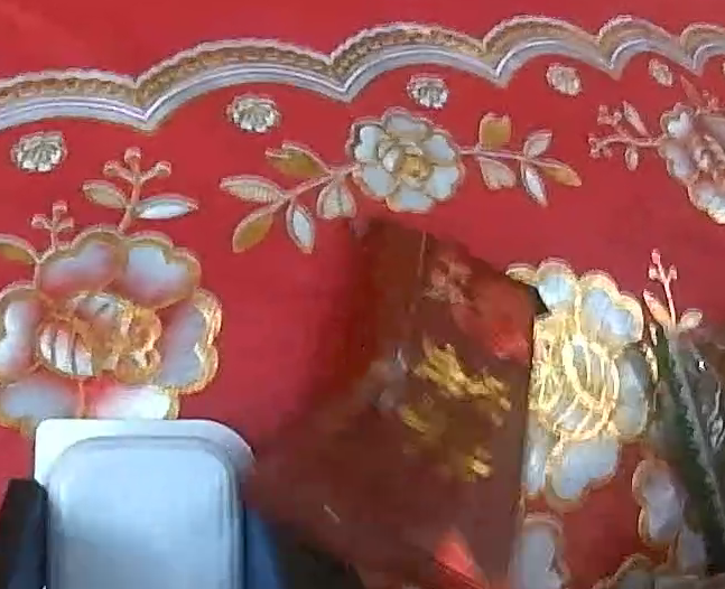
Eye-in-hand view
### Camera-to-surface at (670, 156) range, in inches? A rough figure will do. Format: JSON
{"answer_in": 8}

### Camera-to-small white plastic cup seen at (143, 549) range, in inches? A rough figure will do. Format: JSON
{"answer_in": 4}

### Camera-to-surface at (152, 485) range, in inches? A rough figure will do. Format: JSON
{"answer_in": 4}

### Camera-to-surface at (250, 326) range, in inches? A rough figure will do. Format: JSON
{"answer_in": 6}

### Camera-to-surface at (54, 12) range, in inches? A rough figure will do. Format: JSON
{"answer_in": 6}

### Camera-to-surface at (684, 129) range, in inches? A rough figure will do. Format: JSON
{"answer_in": 8}

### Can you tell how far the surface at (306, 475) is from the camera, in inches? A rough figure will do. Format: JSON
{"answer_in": 5}

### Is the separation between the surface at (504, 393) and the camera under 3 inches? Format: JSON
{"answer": false}

